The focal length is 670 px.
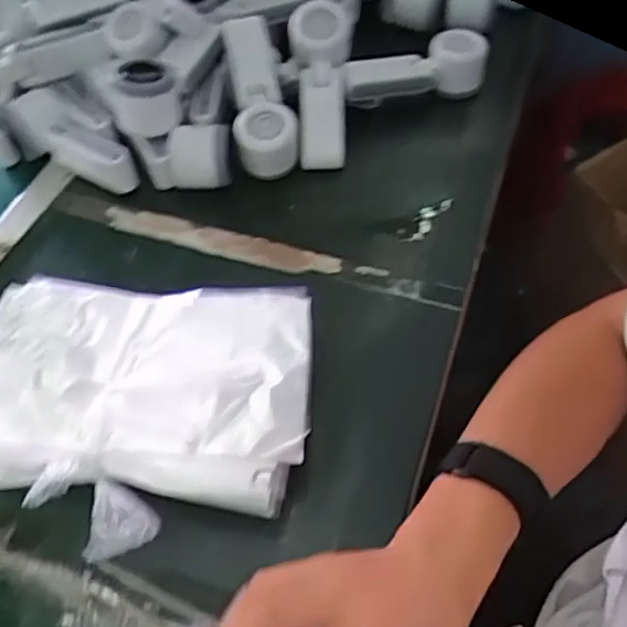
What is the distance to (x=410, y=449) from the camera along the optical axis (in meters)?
0.524

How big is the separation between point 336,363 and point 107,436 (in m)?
0.191

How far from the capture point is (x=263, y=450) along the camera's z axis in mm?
446

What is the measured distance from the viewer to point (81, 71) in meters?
0.668

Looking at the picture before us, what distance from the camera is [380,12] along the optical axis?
2.538ft

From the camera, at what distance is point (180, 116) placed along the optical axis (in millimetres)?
670

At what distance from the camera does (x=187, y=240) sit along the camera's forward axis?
61.9cm

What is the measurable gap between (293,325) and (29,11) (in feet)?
1.590

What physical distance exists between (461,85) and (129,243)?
1.287ft

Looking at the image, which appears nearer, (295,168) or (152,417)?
(152,417)

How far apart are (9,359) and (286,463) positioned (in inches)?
8.48

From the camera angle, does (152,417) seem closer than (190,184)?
Yes

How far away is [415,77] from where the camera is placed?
70.2cm

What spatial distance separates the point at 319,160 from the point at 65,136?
245 millimetres

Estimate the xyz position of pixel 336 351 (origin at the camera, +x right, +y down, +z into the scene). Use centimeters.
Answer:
(1.9, 3.2, 55.2)

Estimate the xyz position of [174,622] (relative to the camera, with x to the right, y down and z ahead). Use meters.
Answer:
(-0.089, 0.197, 0.429)

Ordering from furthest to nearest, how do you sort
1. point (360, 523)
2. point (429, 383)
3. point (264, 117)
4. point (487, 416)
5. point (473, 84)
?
point (473, 84), point (264, 117), point (429, 383), point (360, 523), point (487, 416)

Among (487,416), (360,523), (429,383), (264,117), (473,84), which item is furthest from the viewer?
(473,84)

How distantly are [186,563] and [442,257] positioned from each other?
0.332 metres

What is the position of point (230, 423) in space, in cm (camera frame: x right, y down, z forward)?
(-5.7, 7.5, 45.4)

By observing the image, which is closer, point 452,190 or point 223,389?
point 223,389

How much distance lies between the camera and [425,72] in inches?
27.78

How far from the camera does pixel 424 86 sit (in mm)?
709
